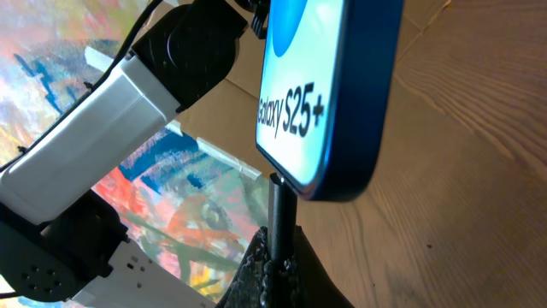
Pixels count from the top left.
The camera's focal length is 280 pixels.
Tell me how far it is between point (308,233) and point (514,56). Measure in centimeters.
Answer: 49.2 centimeters.
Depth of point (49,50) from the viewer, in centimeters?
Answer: 77.1 centimeters.
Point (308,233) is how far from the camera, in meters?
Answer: 0.646 meters.
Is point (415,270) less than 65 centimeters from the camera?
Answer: Yes.
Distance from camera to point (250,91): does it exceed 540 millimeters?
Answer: Yes.
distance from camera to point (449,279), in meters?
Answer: 0.324 meters.
